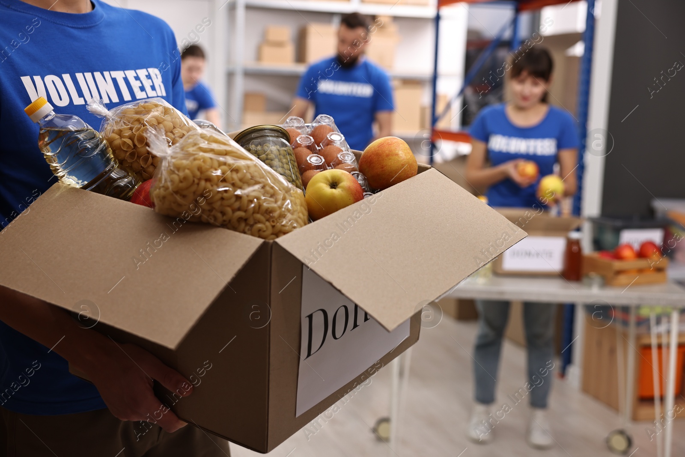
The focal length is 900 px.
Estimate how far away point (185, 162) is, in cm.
149.7
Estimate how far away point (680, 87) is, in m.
3.619
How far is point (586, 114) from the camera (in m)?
3.649
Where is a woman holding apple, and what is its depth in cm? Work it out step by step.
Pixel: (515, 183)
Endpoints: (529, 443), (534, 46)
Size in the image = √((534 − 529)² + (443 − 46)²) = 397 px
True size ≈ 148.3 cm
Depth = focal length × true size ÷ size in the image = 900 × 148.3 ÷ 397 = 336.2 cm
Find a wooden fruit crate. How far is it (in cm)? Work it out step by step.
Pixel: (625, 270)
Endpoints: (581, 267), (665, 273)
Size in the image = √((665 − 581)² + (273 − 267)²) = 84 px
True size ≈ 28.7 cm
Depth = focal length × true size ÷ size in the image = 900 × 28.7 ÷ 84 = 307.5 cm
